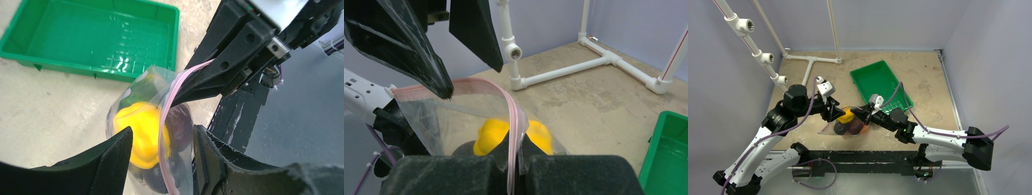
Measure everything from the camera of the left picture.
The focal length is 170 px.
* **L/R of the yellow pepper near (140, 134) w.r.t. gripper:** Left
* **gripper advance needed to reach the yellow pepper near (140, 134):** 0.026 m
